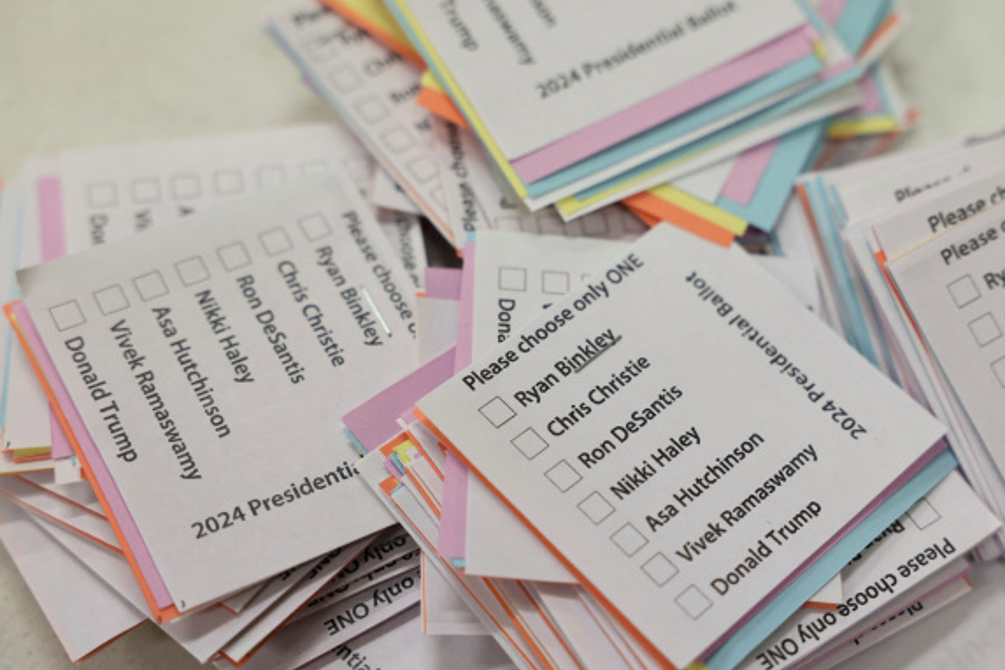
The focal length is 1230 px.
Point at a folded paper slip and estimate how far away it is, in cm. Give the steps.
Pixel: (672, 439)
Opposite edges: (423, 400), (914, 470)
Size in pixels = sqrt((914 - 423)^2 + (470 - 400)^2) = 496 px
Actual size ≈ 13.0 cm
Distance = focal length * actual size / size in pixels = 1230 * 13.0 / 496 = 32.2 cm
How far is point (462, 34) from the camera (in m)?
0.371
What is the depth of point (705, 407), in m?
0.326
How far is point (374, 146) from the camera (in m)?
0.378
